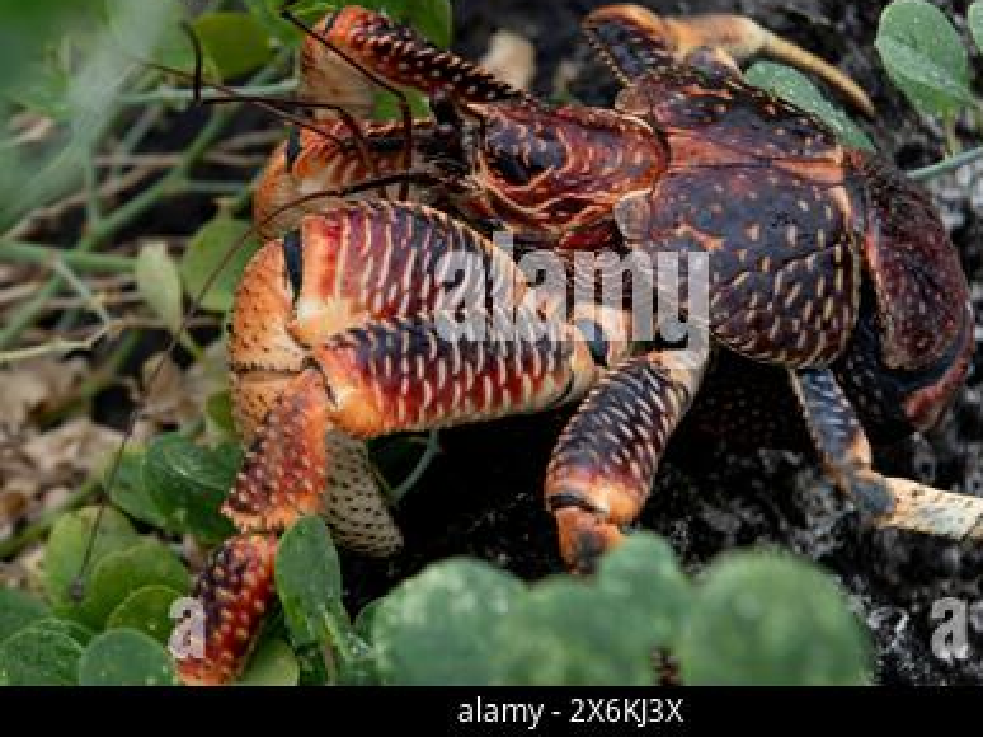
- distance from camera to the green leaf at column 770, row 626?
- Depth: 73.5 cm.
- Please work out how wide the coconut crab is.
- Close to 22.3 cm.
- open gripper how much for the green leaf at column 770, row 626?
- About 5.1 cm.
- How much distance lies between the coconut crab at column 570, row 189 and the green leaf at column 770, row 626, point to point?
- That's roughly 38.9 cm.
